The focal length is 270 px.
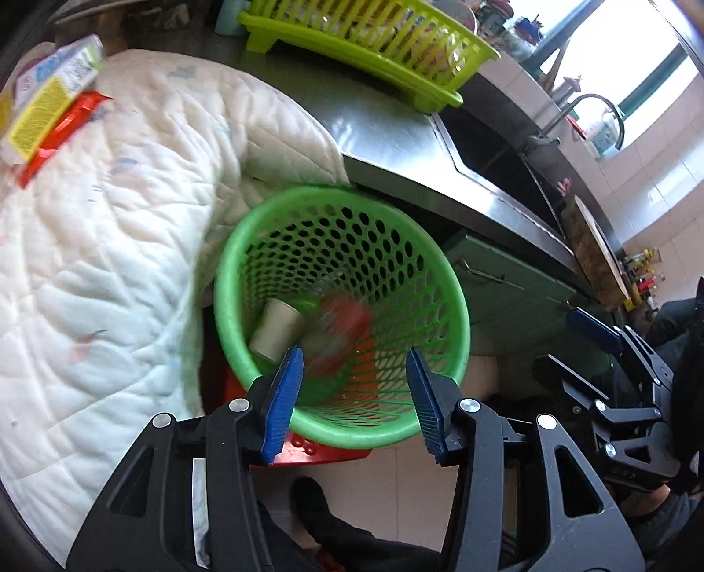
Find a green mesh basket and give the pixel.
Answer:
[222, 282]

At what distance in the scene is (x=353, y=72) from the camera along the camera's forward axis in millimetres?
358

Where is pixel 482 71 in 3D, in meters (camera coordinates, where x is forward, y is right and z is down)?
(0.505, 0.349, -0.581)

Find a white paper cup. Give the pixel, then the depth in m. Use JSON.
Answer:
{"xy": [277, 328], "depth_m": 0.383}

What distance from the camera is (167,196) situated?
131mm

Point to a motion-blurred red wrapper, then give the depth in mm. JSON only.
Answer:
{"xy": [341, 330], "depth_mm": 330}

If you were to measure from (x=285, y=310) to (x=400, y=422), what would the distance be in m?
0.242

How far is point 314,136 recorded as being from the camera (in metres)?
0.218

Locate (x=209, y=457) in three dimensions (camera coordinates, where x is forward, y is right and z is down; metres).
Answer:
(0.052, -0.037, 0.044)

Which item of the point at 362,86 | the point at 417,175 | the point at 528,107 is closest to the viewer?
the point at 417,175

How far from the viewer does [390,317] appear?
0.402m

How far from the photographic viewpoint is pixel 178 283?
0.470 feet

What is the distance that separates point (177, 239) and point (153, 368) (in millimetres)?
76

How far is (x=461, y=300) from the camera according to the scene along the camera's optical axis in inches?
12.14

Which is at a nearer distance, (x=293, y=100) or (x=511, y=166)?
(x=293, y=100)

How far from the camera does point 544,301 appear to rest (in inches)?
22.79

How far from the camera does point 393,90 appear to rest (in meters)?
0.389

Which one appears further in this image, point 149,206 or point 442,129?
point 442,129

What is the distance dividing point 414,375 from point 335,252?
297mm

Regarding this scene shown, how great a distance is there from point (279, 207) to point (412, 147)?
0.591 ft
